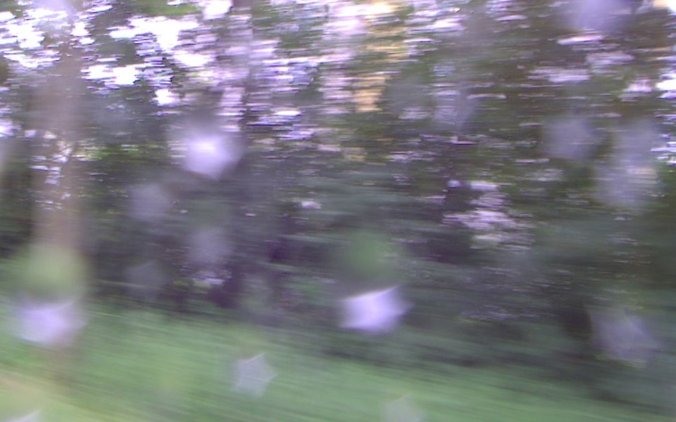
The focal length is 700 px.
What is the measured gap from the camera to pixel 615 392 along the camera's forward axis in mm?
9211

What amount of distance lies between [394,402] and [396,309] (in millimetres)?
3673

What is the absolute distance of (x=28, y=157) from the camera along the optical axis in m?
14.9

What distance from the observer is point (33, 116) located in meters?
10.8

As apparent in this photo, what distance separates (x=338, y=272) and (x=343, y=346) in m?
1.97

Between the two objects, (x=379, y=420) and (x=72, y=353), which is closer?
(x=379, y=420)

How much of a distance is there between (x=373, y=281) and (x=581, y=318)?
464cm

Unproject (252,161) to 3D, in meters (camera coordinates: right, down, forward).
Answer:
(-1.58, -0.87, 12.92)

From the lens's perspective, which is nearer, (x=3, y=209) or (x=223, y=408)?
(x=223, y=408)

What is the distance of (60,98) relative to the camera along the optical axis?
7.19 meters

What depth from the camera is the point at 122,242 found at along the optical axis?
12.6 metres

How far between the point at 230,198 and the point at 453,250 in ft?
17.4

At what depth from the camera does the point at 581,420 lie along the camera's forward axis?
6.88 m

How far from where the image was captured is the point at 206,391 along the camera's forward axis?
6.44 meters

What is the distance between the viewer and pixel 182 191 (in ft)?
39.8

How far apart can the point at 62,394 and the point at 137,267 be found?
5574 millimetres

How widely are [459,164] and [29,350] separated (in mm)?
10595

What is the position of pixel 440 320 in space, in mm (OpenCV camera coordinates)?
(1492, 1556, 10407)

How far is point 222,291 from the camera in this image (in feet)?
52.0

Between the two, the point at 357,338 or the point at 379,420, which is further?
the point at 357,338

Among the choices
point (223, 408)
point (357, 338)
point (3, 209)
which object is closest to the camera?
point (223, 408)

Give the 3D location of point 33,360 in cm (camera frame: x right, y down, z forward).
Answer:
(-332, 156, 722)

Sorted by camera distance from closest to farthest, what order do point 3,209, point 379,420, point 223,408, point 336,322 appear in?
point 379,420 → point 223,408 → point 336,322 → point 3,209
